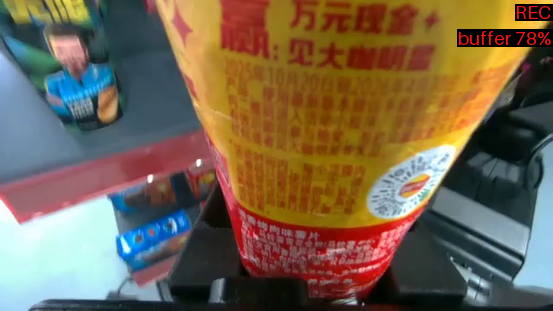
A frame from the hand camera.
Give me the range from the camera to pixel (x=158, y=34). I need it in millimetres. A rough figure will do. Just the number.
388
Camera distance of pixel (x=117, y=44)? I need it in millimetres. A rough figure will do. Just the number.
363
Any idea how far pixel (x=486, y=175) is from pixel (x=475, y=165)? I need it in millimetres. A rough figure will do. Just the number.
23
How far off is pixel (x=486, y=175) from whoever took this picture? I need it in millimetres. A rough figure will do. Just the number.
456
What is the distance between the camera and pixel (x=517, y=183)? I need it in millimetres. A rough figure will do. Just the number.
445
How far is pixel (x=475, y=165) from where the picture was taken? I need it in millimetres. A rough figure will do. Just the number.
470
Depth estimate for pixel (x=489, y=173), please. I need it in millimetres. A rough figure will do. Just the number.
458
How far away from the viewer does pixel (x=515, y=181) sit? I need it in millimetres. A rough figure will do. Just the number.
448
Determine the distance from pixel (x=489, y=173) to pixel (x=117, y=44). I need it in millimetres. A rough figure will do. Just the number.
590
